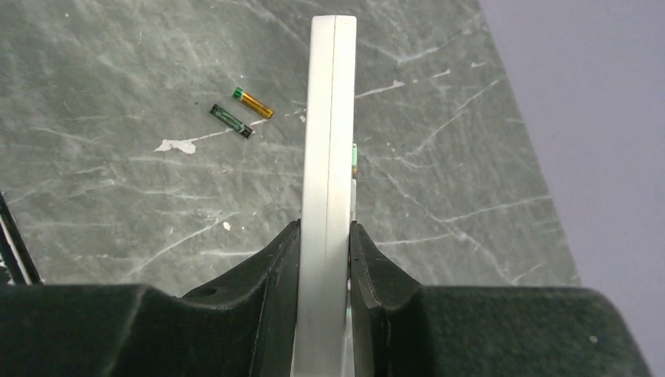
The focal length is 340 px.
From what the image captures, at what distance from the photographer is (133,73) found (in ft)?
0.960

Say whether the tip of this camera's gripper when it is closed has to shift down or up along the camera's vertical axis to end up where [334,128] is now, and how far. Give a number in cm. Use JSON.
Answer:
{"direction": "up", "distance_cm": 4.2}

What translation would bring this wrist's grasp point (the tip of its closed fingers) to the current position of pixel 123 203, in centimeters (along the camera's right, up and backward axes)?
(-16.8, 0.5, -12.4)

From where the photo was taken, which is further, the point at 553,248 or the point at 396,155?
the point at 553,248

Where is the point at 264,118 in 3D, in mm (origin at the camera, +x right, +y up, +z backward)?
(-76, 70, -351)

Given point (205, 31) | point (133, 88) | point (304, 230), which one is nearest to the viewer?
point (304, 230)

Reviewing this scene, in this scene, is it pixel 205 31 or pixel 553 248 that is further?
pixel 553 248

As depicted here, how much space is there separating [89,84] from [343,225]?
0.886ft

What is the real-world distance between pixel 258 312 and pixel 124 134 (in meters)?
0.275

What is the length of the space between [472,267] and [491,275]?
0.044 meters

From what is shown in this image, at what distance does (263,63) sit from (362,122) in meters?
0.135

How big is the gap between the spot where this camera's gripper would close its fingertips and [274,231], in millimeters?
198

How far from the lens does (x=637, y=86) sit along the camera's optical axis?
49.8cm

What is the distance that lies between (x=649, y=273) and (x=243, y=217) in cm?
66.6

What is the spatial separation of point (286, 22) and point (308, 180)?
1.045 ft

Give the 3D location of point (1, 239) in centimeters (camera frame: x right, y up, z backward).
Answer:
(-23.1, -3.6, -23.2)

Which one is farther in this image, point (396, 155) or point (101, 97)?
point (396, 155)

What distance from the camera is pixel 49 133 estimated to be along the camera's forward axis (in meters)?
0.255

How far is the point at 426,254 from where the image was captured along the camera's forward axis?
442mm

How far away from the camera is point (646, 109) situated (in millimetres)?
499

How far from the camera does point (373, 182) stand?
1.359 feet

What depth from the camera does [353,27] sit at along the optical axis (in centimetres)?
14.1

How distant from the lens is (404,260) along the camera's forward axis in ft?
1.376

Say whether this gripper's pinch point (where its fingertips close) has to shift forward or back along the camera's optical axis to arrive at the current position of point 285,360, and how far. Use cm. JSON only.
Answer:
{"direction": "back", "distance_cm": 4.9}

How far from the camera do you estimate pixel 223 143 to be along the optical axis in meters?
0.324

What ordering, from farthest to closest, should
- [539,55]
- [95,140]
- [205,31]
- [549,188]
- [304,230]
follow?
[549,188], [539,55], [205,31], [95,140], [304,230]

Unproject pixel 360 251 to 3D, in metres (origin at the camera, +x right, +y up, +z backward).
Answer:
(0.007, -0.020, -0.107)
